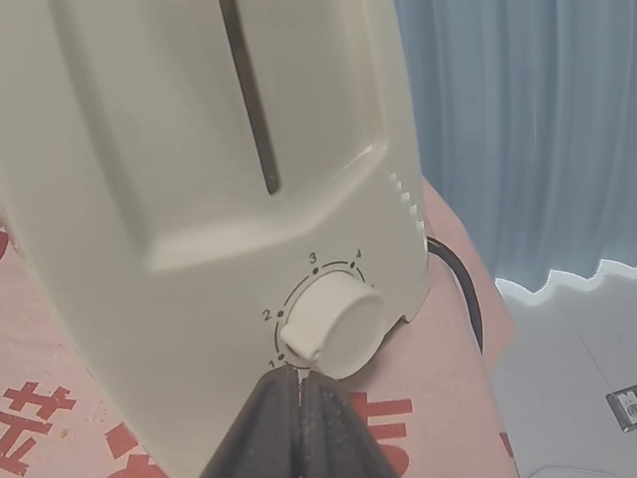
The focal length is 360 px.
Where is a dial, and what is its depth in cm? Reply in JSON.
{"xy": [326, 316], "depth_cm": 8.9}
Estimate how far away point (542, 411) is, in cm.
71.4
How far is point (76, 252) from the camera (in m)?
0.062
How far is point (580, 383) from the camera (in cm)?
73.9
